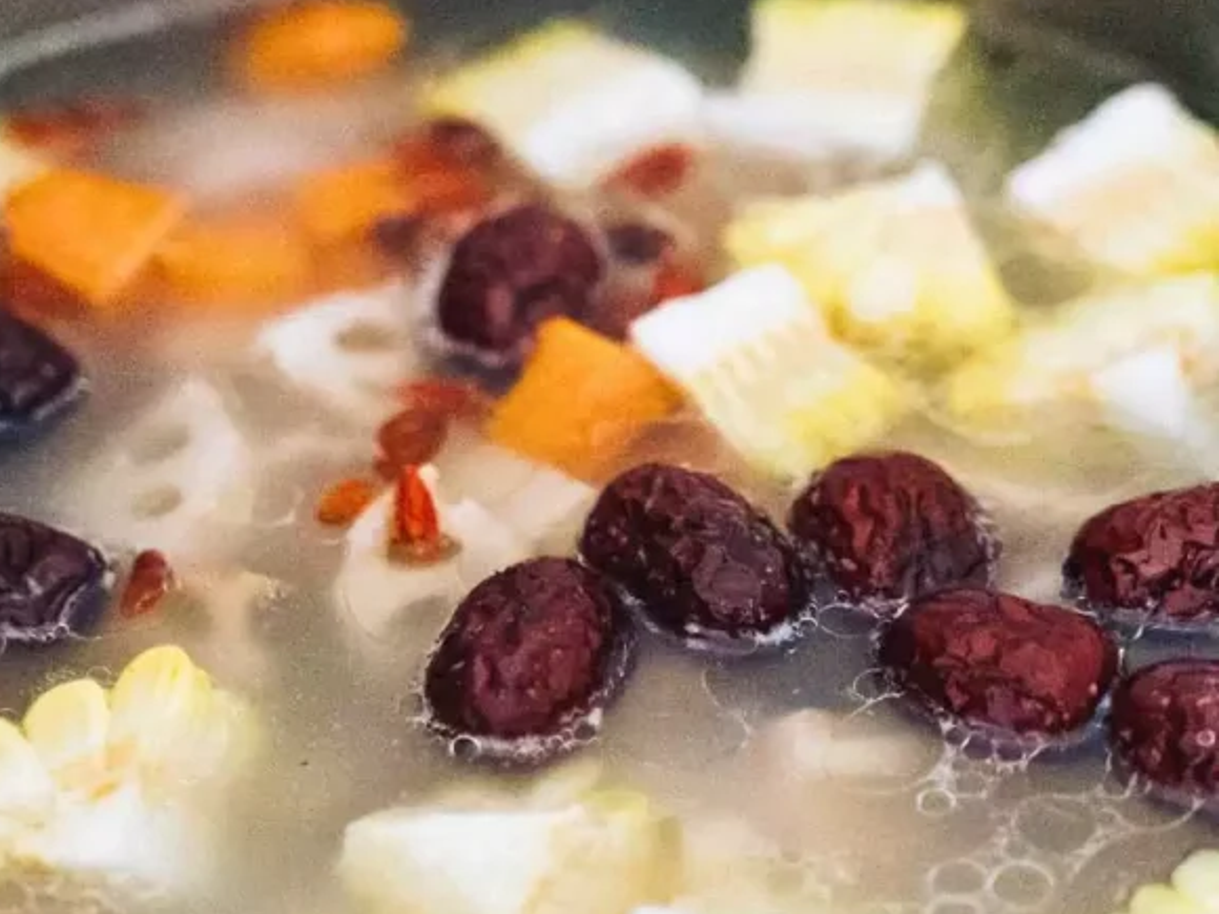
> For the orange carrot chunk at (581, 400), is its width over 5 centimetres? Return a boolean.
false
> For the red date at (1001, 662), is its width over 4 centimetres? Return a boolean.
false
> Can you estimate how long the red date at (1001, 662) is?
3.0 centimetres
> Estimate the distance between the camera and the orange carrot chunk at (581, 400).
52.2 centimetres
> Tell me the distance from the viewpoint to the red date at (1001, 662).
46.3 centimetres
